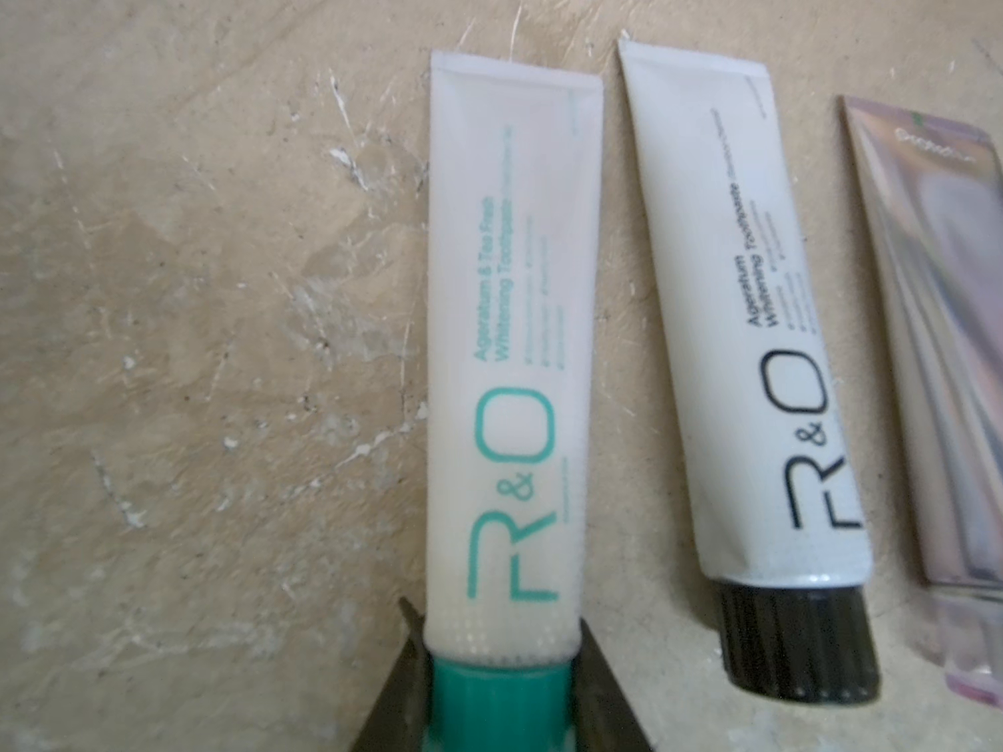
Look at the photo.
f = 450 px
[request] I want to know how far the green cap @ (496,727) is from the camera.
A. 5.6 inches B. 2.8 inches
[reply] B
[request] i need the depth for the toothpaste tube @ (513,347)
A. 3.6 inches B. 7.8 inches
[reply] A
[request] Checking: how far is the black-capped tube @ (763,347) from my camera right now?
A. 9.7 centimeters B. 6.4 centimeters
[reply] A
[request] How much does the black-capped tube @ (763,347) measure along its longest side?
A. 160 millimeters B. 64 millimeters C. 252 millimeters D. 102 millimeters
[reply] A
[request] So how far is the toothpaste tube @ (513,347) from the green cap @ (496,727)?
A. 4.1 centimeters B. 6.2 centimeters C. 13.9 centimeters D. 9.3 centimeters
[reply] B
